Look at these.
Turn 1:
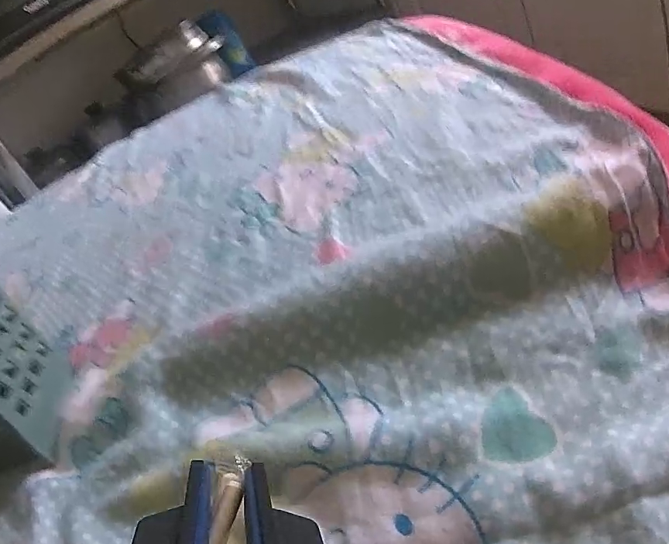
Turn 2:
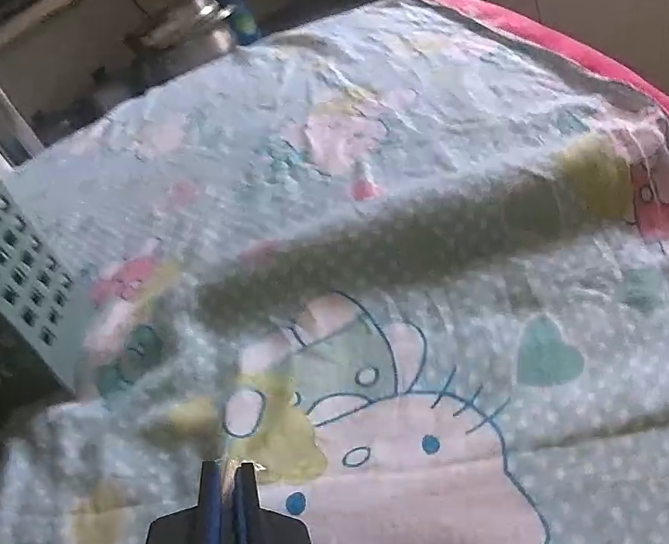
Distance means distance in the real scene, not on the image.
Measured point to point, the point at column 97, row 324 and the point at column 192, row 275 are 66 mm apart.
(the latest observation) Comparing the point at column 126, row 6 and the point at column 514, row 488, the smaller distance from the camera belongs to the point at column 514, row 488.
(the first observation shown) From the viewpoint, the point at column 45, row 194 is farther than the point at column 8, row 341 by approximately 360 mm.
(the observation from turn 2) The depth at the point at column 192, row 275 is 204 mm.
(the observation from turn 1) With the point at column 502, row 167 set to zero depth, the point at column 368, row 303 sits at -50 mm.
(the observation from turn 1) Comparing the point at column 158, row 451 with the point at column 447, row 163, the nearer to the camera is the point at column 158, row 451.
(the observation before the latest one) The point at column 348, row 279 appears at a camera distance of 187 mm.
